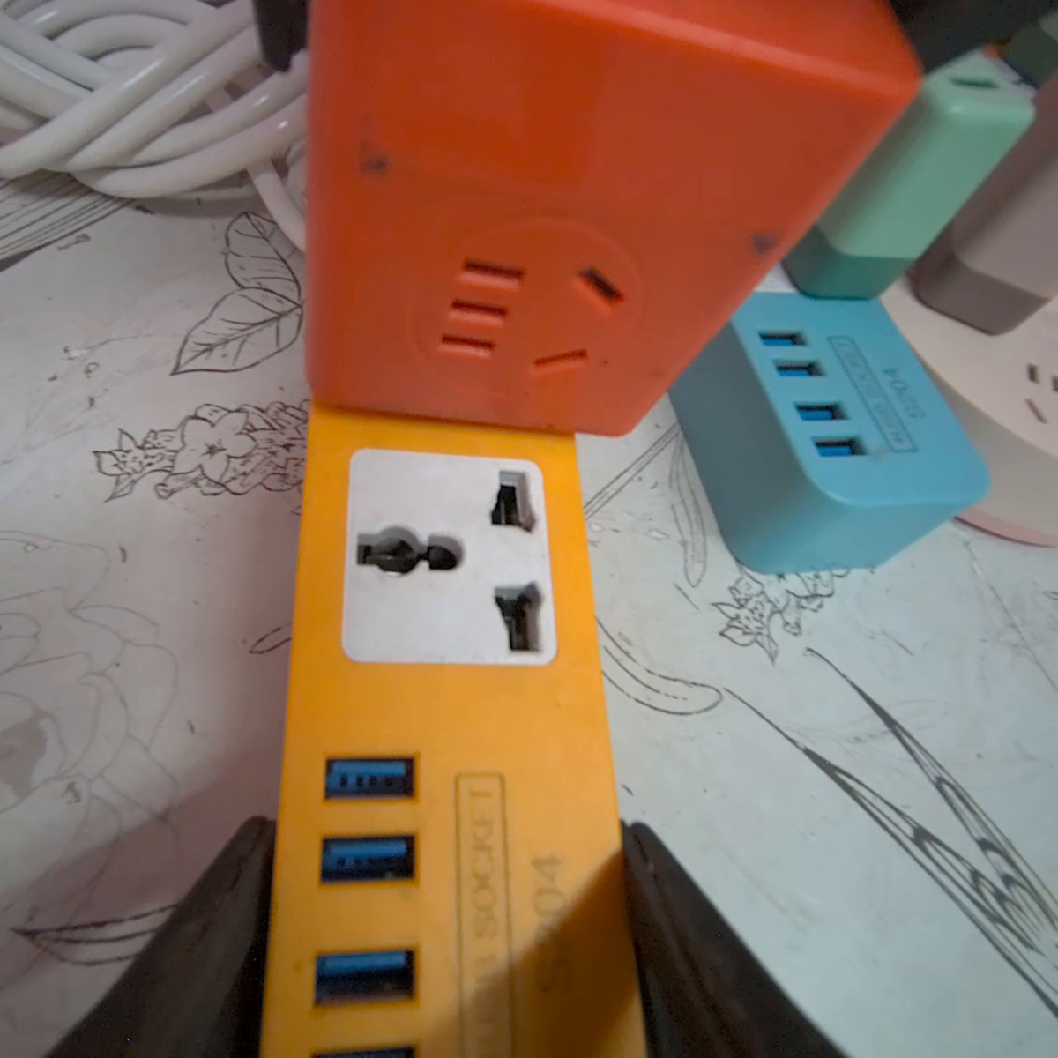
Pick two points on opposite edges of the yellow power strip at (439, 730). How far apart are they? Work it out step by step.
Physical size ≈ 4.5 cm
Endpoints: (286, 730), (609, 730)
Apparent size = 609 - 286 = 323 px
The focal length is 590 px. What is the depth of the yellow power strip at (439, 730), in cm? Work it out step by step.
Distance = focal length · physical size / apparent size = 590 · 4.5 / 323 = 8.2 cm
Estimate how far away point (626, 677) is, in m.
0.130
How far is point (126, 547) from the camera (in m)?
0.127
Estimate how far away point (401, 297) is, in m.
0.076
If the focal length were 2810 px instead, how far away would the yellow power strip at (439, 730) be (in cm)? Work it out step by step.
Distance = focal length · physical size / apparent size = 2810 · 4.5 / 323 = 39.1 cm
